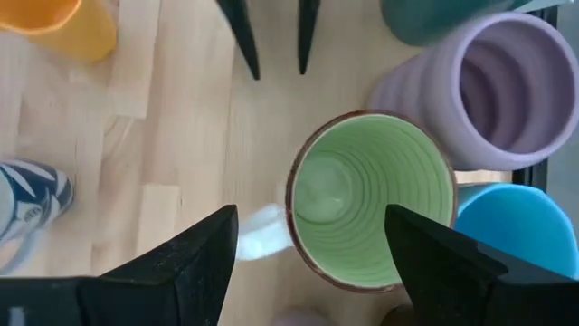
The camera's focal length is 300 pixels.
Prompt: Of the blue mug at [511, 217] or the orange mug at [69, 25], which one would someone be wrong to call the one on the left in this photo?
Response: The blue mug.

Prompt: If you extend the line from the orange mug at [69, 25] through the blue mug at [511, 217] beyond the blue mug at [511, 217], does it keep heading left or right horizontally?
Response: Right.

